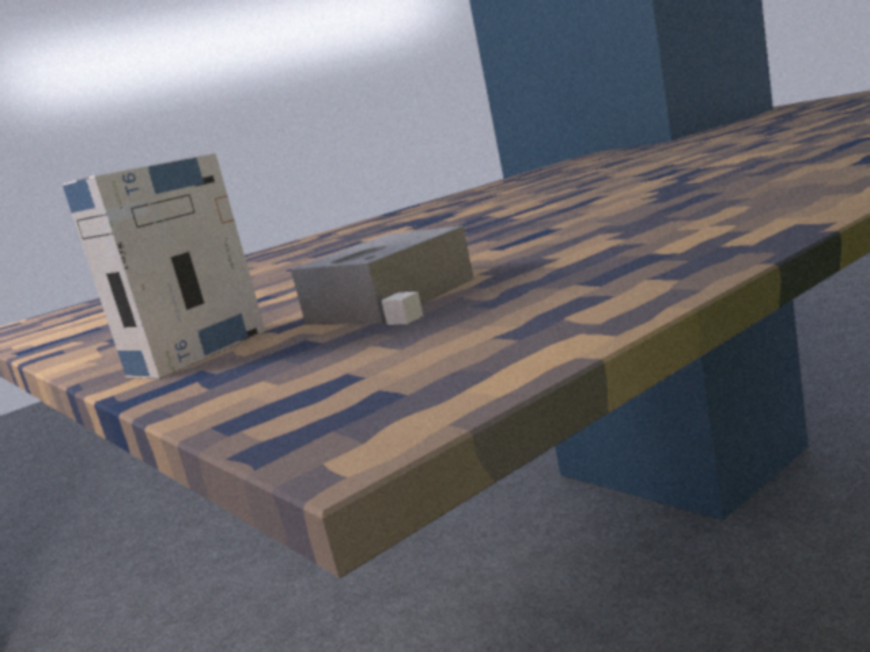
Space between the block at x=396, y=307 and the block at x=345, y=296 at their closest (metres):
0.008
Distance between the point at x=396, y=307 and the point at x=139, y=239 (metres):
0.190
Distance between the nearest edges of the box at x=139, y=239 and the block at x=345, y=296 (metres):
0.035
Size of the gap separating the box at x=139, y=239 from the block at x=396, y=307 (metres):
0.128
